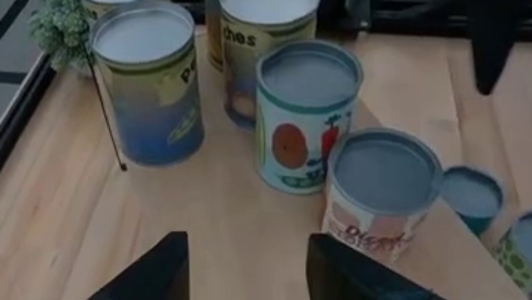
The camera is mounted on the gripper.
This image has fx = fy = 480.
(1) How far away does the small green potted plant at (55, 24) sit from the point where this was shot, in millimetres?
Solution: Around 567 mm.
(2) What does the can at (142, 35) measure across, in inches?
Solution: Probably around 2.3 in.
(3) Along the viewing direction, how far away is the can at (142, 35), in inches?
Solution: Its depth is about 12.0 in.
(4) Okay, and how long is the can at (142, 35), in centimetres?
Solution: 11.2 cm.
